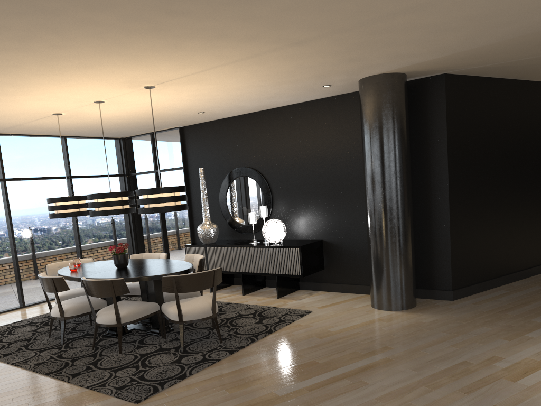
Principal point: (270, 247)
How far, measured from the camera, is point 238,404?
11.5 feet

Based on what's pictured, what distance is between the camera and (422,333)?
15.5 ft

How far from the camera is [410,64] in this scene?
4908mm

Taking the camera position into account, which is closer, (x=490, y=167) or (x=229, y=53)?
(x=229, y=53)

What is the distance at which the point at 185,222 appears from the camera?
834 centimetres

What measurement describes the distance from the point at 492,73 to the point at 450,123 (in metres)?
0.87

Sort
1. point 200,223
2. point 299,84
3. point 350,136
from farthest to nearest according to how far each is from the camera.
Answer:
point 200,223
point 350,136
point 299,84

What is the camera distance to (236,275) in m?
7.84

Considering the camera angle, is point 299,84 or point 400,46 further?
point 299,84

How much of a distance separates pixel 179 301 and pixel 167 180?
156 inches

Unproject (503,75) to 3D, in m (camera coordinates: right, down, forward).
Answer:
(2.95, -2.18, 5.90)

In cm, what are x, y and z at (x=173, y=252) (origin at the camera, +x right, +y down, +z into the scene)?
(-181, 10, 866)

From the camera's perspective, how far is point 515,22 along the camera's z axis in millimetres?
3773

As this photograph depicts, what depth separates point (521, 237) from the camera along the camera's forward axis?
654 cm

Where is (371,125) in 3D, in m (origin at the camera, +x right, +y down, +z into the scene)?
(1.16, -1.41, 5.37)

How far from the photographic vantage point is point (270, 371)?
406cm

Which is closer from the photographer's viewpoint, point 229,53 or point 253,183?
point 229,53

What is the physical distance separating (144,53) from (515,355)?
3974 millimetres

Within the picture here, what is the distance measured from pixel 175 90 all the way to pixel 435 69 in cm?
292

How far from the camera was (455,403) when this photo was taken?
324cm

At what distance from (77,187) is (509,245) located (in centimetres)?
699

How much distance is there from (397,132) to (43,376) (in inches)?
176

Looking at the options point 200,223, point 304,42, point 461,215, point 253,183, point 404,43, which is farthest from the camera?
point 200,223
